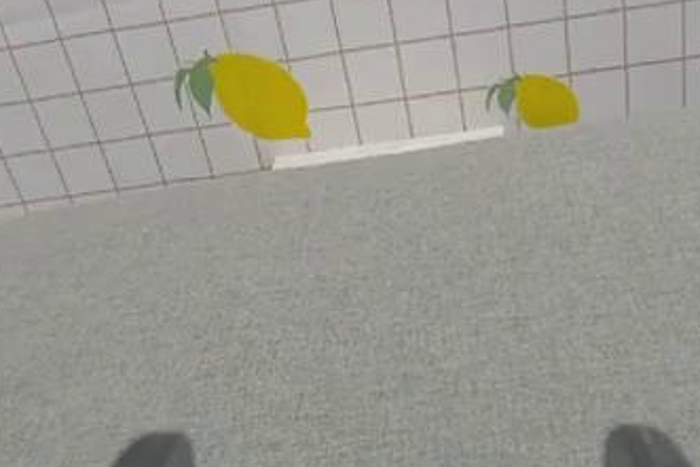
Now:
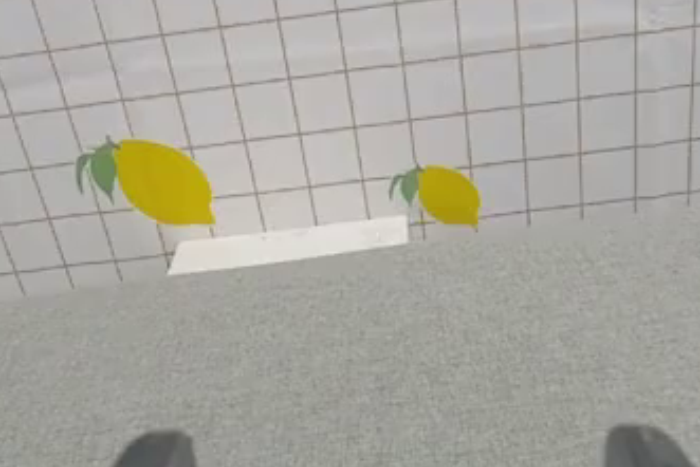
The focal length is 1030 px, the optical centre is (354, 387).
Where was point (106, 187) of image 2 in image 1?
[204, 101]
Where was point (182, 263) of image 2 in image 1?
[279, 174]
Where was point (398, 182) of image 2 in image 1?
[495, 92]
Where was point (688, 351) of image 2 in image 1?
out of view
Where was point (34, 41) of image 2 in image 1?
out of view
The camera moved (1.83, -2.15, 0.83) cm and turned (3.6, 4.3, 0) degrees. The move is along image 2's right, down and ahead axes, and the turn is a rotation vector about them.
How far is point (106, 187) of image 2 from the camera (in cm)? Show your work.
Same point in image 1: (204, 101)
Lens distortion: small
Corrected for the turn = (204, 101) rotated by (-3.6, -4.3, 0) degrees = (127, 166)
Shift in x = 127 − 106 = 21 px
Pixels from centre = 127 − 354 = -227 px
Depth = (focal length × move right − pixels from centre × move ahead) ÷ shift = (1030 × 1.83 − (-227) × 0.83) ÷ 21 = (1884.9 − (-188.41)) ÷ 21 = 2073.31 ÷ 21 = 98.7 cm
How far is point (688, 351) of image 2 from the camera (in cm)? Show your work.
Same point in image 1: out of view, so can't triangulate
Estimated depth ≈ 33.1 cm
